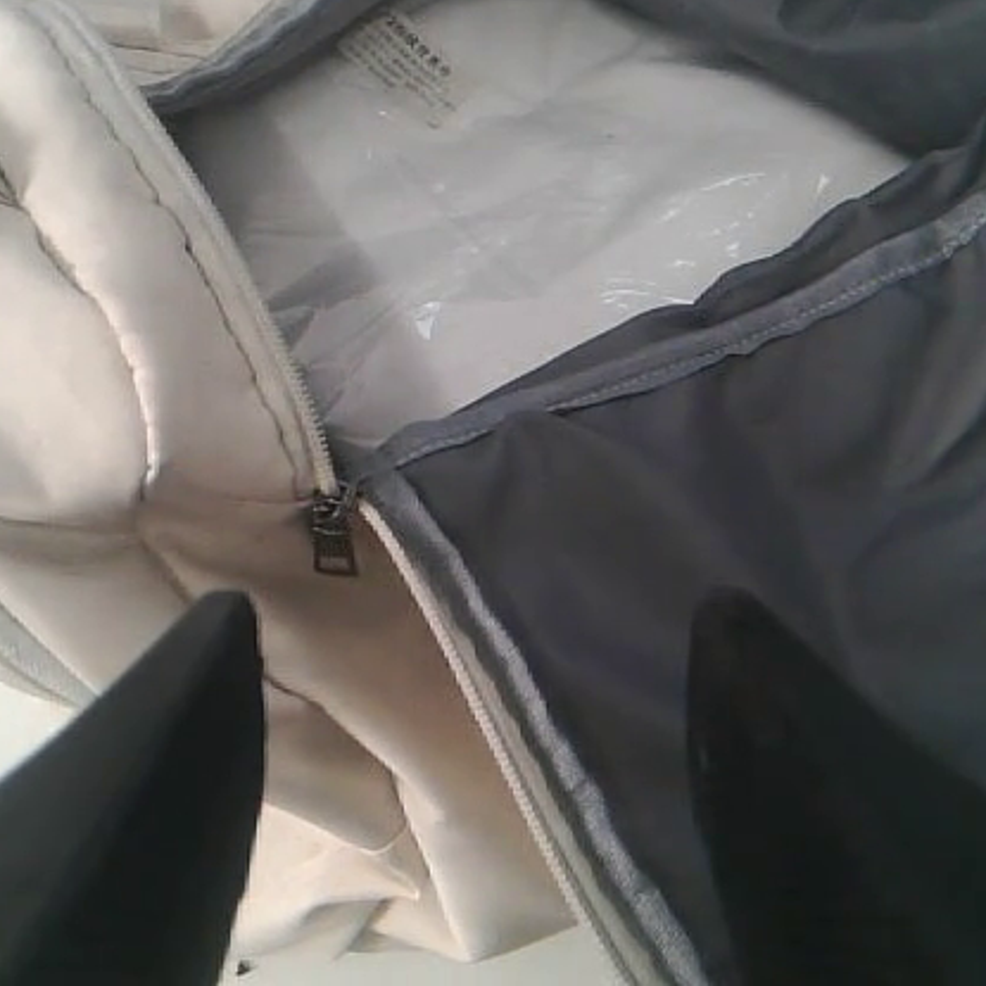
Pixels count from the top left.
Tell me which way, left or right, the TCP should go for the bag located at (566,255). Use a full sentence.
Measured against the claw, the bag located at (566,255) lies right.
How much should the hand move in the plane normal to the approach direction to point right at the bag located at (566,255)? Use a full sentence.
To line the gripper up with the bag located at (566,255) in its own frame, it should move 37 mm right and 39 mm down.
